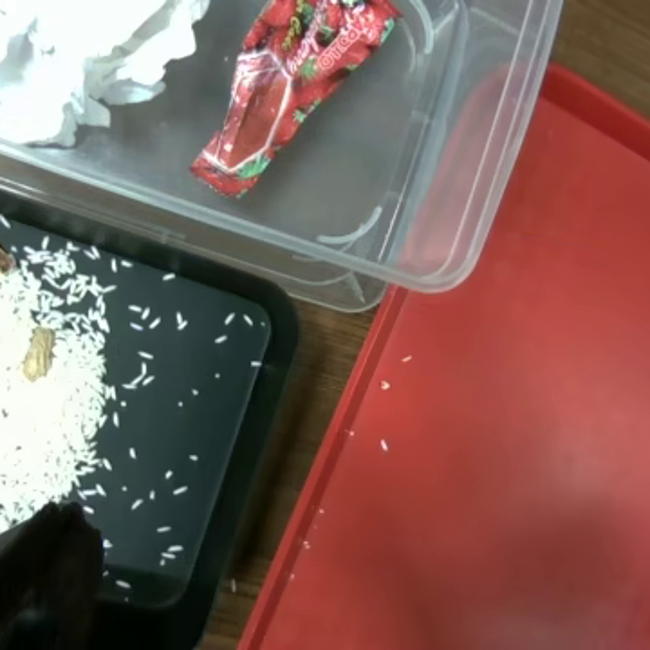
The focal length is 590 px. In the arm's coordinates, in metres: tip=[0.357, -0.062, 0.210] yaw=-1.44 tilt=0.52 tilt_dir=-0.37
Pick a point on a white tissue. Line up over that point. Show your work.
White tissue: at (11, 69)
Spot straight below the gripper: (269, 389)
Gap right in the picture ≈ -0.113 m
Gap up in the picture ≈ 0.143 m
Picture right, in the arm's axes = (cos(yaw), sin(yaw)) = (cos(-1.44), sin(-1.44)) = (0.130, -0.991)
Picture up, in the arm's axes = (-sin(yaw), cos(yaw)) = (0.991, 0.130)
Move = gap right · picture right + gap up · picture up = -0.113 · (0.130, -0.991) + 0.143 · (0.991, 0.130) = (0.127, 0.131) m
Goal = tip + move = (0.357, -0.062) + (0.127, 0.131) = (0.484, 0.069) m
Length of the move = √(0.127² + 0.131²) = 0.182 m
Lined up before the move (within 0.02 m)? 0.182 ≥ 0.02, so no
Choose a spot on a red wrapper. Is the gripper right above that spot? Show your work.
Red wrapper: at (313, 38)
Spot straight below the gripper: (269, 389)
Gap right in the picture ≈ 0.019 m
Gap up in the picture ≈ 0.175 m
Picture right, in the arm's axes = (cos(yaw), sin(yaw)) = (cos(-1.44), sin(-1.44)) = (0.130, -0.991)
Picture up, in the arm's axes = (-sin(yaw), cos(yaw)) = (0.991, 0.130)
Move = gap right · picture right + gap up · picture up = 0.019 · (0.130, -0.991) + 0.175 · (0.991, 0.130) = (0.176, 0.004) m
Goal = tip + move = (0.357, -0.062) + (0.176, 0.004) = (0.533, -0.058) m
Length of the move = √(0.176² + 0.004²) = 0.176 m
Lined up (within 0.02 m)? 0.176 ≥ 0.02, so no
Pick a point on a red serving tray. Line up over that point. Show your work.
Red serving tray: at (526, 434)
Spot straight below the gripper: (269, 389)
Gap right in the picture ≈ 0.150 m
Gap up in the picture ≈ -0.031 m
Picture right, in the arm's axes = (cos(yaw), sin(yaw)) = (cos(-1.44), sin(-1.44)) = (0.130, -0.991)
Picture up, in the arm's axes = (-sin(yaw), cos(yaw)) = (0.991, 0.130)
Move = gap right · picture right + gap up · picture up = 0.150 · (0.130, -0.991) + (-0.031) · (0.991, 0.130) = (-0.011, -0.153) m
Goal = tip + move = (0.357, -0.062) + (-0.011, -0.153) = (0.346, -0.215) m
Length of the move = √((-0.011)² + (-0.153)²) = 0.153 m
Lined up before the move (within 0.02 m)? 0.153 ≥ 0.02, so no
